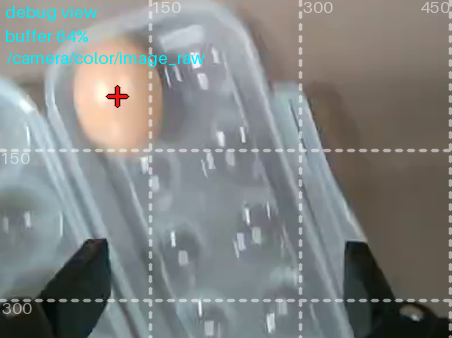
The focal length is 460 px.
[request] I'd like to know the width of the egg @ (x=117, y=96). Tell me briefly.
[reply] About 4.3 cm.
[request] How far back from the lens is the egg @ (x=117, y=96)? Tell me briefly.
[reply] Close to 20.9 cm.
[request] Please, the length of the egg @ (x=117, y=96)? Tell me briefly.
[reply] Roughly 6.1 cm at its longest.
